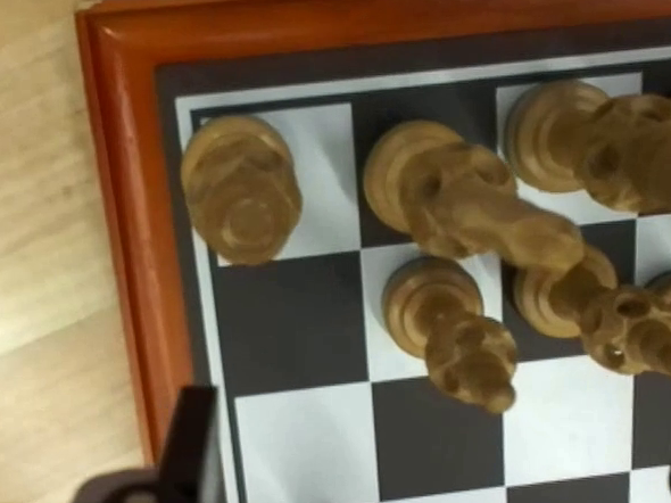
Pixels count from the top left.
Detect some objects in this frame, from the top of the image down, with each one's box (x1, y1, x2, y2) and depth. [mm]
1. wooden chess piece: [181, 116, 303, 265], 156 mm
2. wooden chess piece: [363, 122, 581, 267], 161 mm
3. wooden chess piece: [383, 258, 516, 414], 225 mm

